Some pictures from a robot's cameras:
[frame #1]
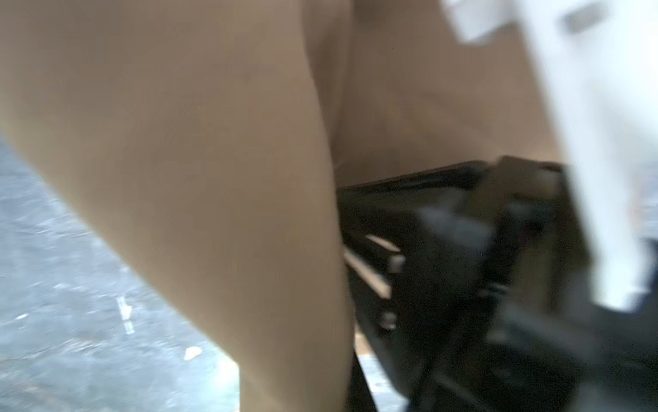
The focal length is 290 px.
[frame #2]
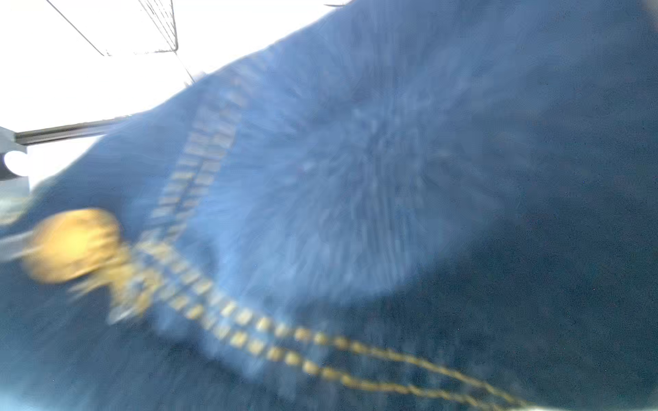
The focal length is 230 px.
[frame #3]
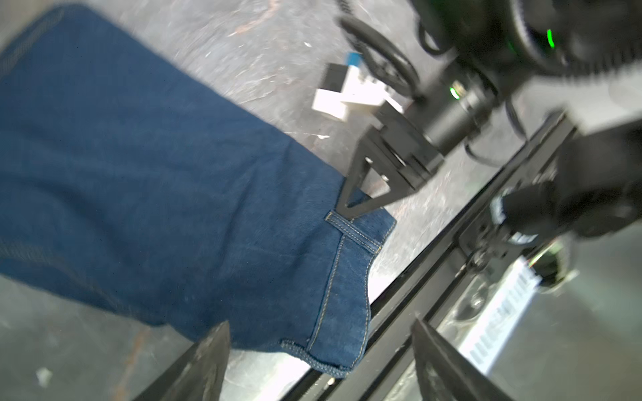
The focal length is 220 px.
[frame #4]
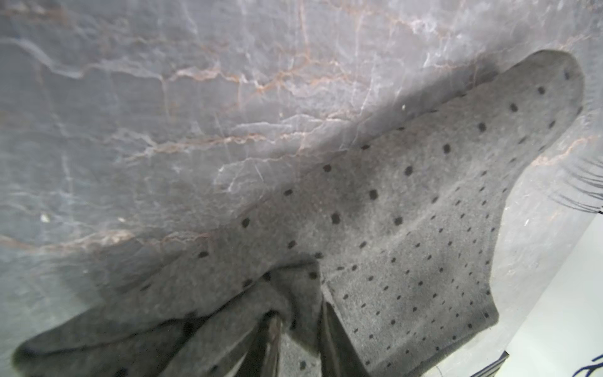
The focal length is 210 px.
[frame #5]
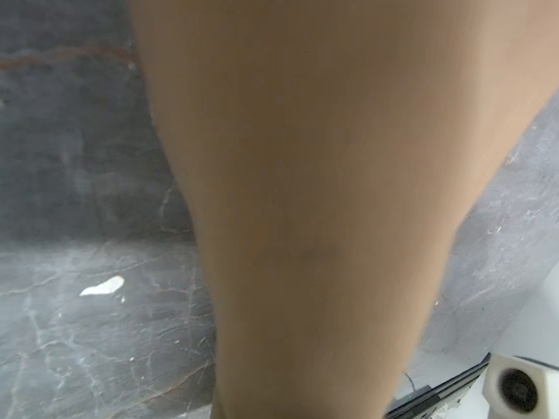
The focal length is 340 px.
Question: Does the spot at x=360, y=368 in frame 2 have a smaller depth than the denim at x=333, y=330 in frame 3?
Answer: yes

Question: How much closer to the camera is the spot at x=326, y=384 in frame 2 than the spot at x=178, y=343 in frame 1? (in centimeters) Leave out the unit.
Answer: 11.6

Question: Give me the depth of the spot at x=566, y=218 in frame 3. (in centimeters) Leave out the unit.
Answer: 24.9

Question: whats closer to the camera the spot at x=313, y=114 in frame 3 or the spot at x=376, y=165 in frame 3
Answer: spot at x=376, y=165 in frame 3

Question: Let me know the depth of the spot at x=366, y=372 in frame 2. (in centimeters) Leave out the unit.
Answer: 7.6

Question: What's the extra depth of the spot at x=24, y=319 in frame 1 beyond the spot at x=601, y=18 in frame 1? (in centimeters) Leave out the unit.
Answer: 12.6

